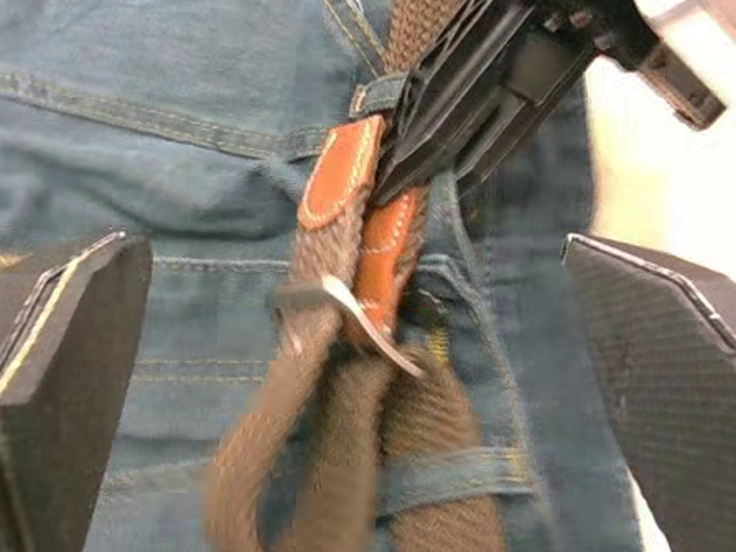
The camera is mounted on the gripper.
The depth of the surface at (102, 264) is 3.1 inches.
Looking through the camera, the surface at (292, 338) is about 7.4 inches away.
The camera sees the surface at (228, 203) at a depth of 9.3 inches.
In camera coordinates, the surface at (4, 542) has a depth of 2.5 inches.
From the lens, the surface at (641, 254) is about 3.6 inches away.
Measured from the camera, the surface at (470, 513) is 7.6 inches away.
The surface at (17, 505) appears at a camera distance of 2.5 inches.
